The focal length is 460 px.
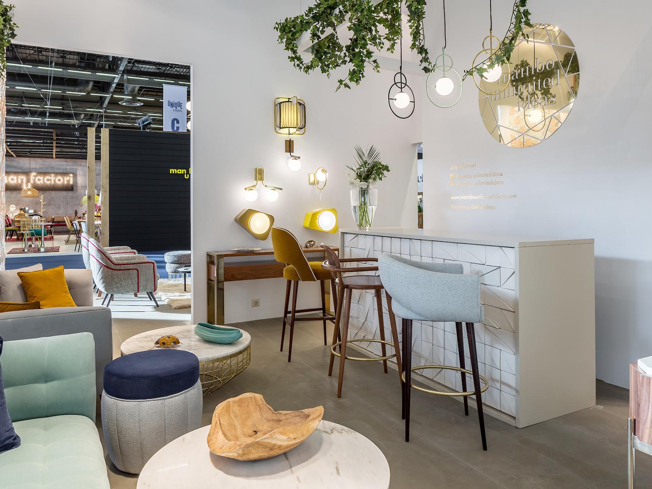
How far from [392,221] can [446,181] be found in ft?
4.75

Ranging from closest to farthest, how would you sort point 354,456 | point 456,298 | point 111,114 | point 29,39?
point 354,456 < point 456,298 < point 29,39 < point 111,114

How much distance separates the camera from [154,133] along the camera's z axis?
896 centimetres

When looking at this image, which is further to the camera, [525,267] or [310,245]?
[310,245]

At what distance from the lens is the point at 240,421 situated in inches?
62.4

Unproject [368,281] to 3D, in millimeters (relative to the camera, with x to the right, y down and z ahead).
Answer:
(306, 265, 3348)

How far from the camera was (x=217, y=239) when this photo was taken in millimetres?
5183

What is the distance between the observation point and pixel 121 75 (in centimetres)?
861

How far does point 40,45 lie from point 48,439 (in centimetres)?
402

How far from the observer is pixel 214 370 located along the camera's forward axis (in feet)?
10.5

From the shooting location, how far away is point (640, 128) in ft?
10.7

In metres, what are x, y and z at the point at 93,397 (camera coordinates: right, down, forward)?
(-1.02, 0.68, 2.04)

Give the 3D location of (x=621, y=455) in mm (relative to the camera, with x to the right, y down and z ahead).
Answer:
(1507, 1077, 2384)

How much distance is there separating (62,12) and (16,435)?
4.15m

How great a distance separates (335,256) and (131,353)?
1.48 meters

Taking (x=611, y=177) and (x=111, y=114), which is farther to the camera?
(x=111, y=114)

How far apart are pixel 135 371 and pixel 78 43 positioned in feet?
12.1

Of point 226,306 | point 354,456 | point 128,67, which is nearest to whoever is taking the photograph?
point 354,456

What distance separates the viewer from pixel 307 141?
566 centimetres

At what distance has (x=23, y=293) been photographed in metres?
3.54

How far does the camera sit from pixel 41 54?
334 inches

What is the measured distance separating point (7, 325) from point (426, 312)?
2066 mm

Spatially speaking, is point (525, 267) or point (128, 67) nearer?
point (525, 267)
